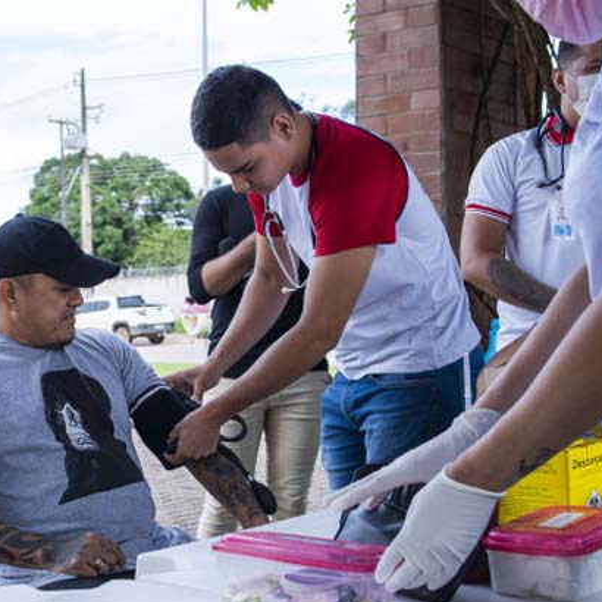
the latex glove at pixel x=419, y=461 overall length - 0.25 m.
the stethoscope at pixel x=276, y=220 depth value - 3.28 m.
camera proximity the clear plastic box at pixel x=303, y=576 vs the man wearing black cap at pixel x=46, y=428 - The clear plastic box.
camera range to the red lid container at pixel x=303, y=551 - 2.30 m.
